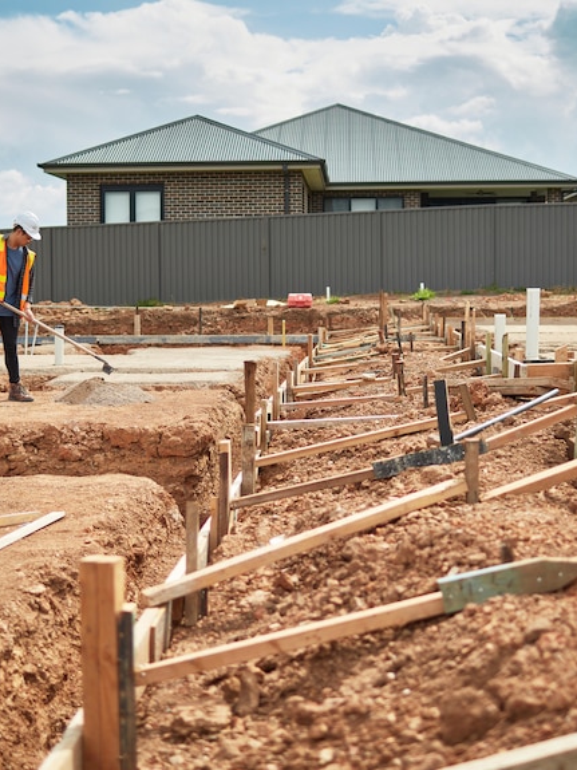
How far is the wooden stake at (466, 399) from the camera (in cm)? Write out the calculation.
Opposite edges: (463, 382), (470, 421)
Physical size: about 27.1 cm
Size in pixels = sqrt((470 - 463)^2 + (421 - 382)^2) = 40 px
Focal length: about 1110 px
Depth = focal length * physical size / size in pixels = 1110 * 27.1 / 40 = 752.0 cm
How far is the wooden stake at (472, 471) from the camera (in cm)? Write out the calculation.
Opposite edges: (472, 438), (472, 504)
Physical size: about 30.7 cm
Size in pixels = 504 - 438 = 66 px
Depth = focal length * physical size / size in pixels = 1110 * 30.7 / 66 = 516.3 cm
